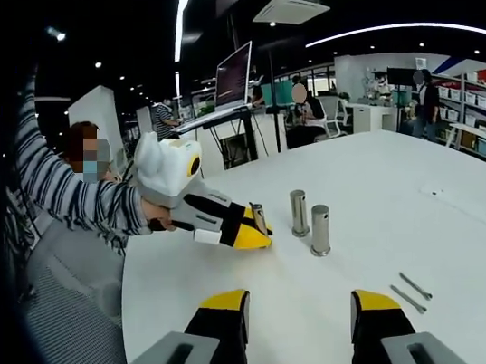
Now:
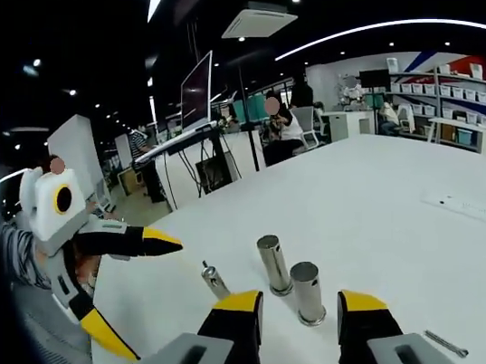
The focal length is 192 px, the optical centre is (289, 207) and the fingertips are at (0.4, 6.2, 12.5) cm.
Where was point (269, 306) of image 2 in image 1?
[290, 244]
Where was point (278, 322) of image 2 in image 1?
[295, 259]
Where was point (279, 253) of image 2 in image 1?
[303, 203]
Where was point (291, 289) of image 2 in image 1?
[308, 232]
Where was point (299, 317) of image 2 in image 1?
[311, 250]
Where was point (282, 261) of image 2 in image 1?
[304, 209]
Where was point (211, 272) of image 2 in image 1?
[258, 207]
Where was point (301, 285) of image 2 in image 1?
[316, 219]
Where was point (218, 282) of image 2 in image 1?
[261, 216]
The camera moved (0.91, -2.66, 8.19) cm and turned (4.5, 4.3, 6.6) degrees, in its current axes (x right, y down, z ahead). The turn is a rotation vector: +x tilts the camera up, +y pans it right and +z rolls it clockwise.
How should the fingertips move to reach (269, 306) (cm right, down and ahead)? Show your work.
In image 1: (290, 244)
Lens distortion: too large to triangulate
Depth by eye ≈ 16.9 cm
Right of the camera ≈ -1.9 cm
Down from the camera ≈ 9.6 cm
Offset = (right, down, depth) − fingertips = (-1.9, 9.6, 16.9) − (0.4, 6.2, 12.5) = (-2.3, 3.4, 4.4) cm
Between the fingers? no
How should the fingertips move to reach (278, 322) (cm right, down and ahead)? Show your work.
In image 1: (295, 259)
Lens distortion: too large to triangulate
Depth by eye ≈ 15.1 cm
Right of the camera ≈ -1.0 cm
Down from the camera ≈ 10.4 cm
Offset = (right, down, depth) − fingertips = (-1.0, 10.4, 15.1) − (0.4, 6.2, 12.5) = (-1.4, 4.2, 2.6) cm
Between the fingers? no
